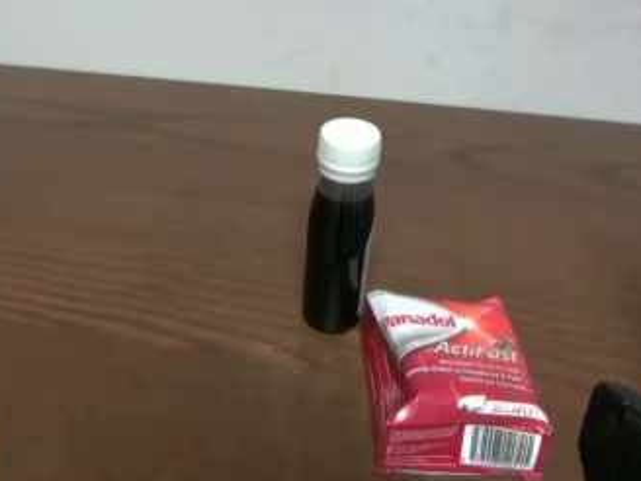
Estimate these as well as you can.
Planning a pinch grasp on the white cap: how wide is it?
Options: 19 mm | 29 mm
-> 29 mm
